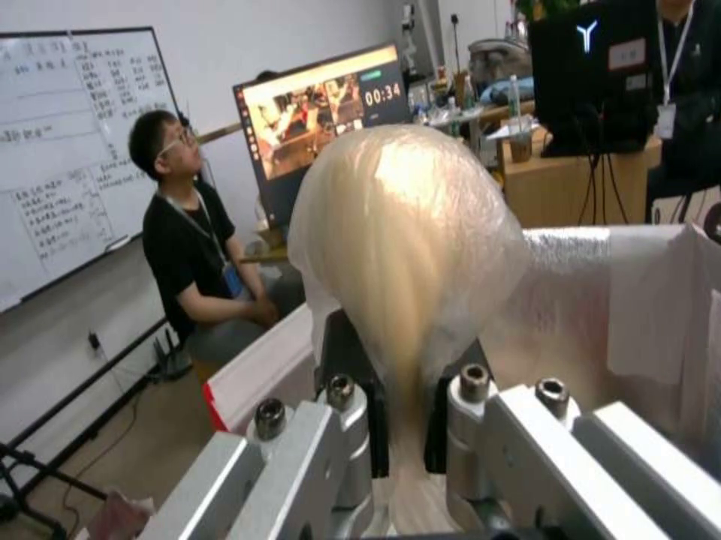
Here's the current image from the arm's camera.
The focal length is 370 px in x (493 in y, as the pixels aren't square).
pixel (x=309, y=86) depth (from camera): 1226 mm
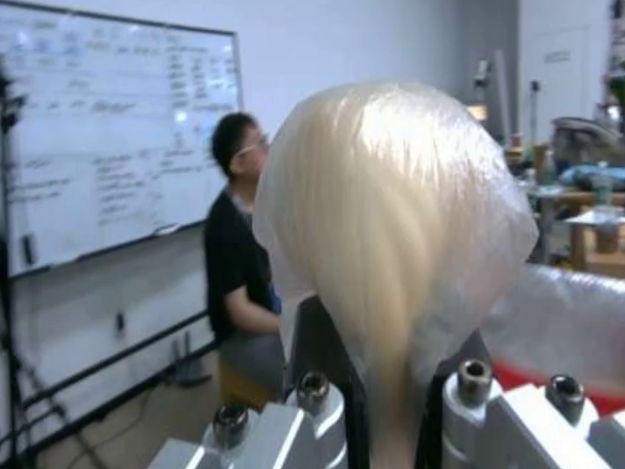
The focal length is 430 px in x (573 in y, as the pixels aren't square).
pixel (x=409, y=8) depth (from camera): 4454 mm
